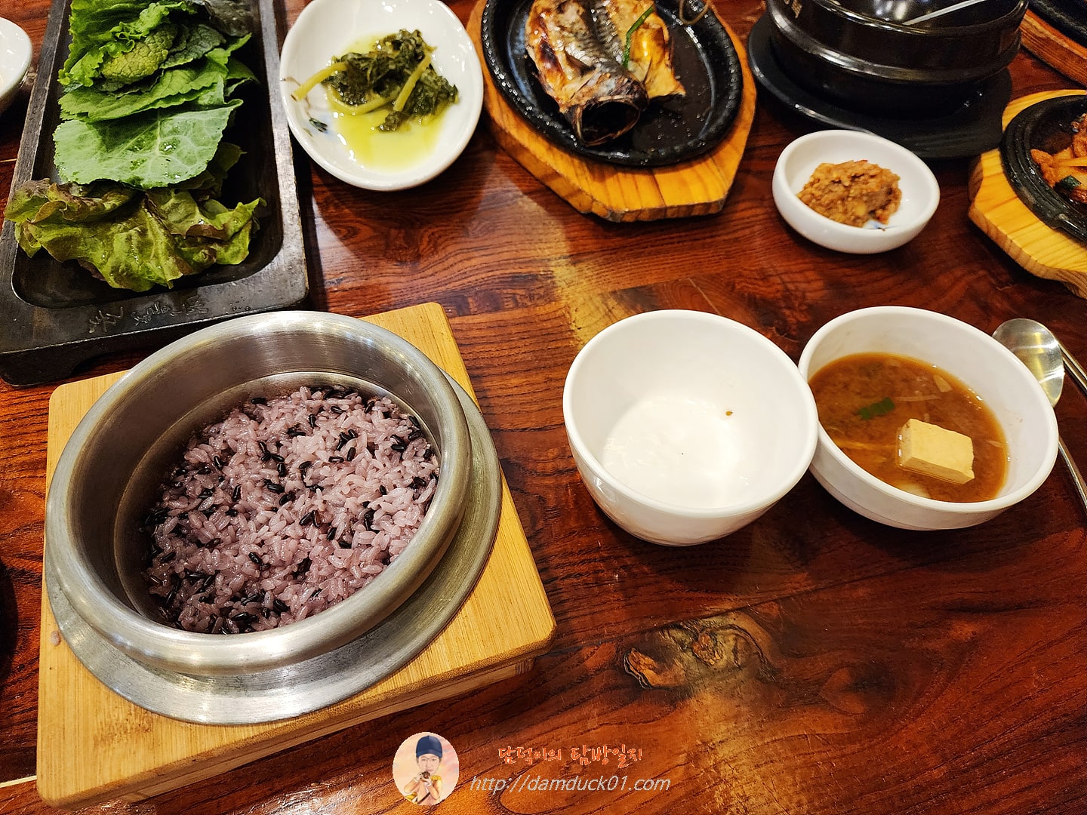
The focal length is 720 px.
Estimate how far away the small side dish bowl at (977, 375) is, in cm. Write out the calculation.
Edges: (817, 432), (1058, 430)
Physical size ≈ 12.0 cm
Apparent size = √((1058 - 817)² + (432 - 430)²) = 241 px
Depth = focal length · physical size / apparent size = 720 · 12.0 / 241 = 35.9 cm
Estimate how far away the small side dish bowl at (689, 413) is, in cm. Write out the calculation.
Edges: (565, 426), (818, 426)
Physical size ≈ 11.9 cm
Apparent size = 818 - 565 = 253 px
Depth = focal length · physical size / apparent size = 720 · 11.9 / 253 = 33.9 cm
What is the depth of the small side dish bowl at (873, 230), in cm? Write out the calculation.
Edges: (772, 192), (939, 192)
Physical size ≈ 10.8 cm
Apparent size = 939 - 772 = 167 px
Depth = focal length · physical size / apparent size = 720 · 10.8 / 167 = 46.6 cm
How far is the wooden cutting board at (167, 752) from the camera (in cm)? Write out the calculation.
Edges: (38, 742), (540, 575)
Physical size ≈ 23.2 cm
Apparent size = √((540 - 38)² + (742 - 575)²) = 529 px
Depth = focal length · physical size / apparent size = 720 · 23.2 / 529 = 31.6 cm
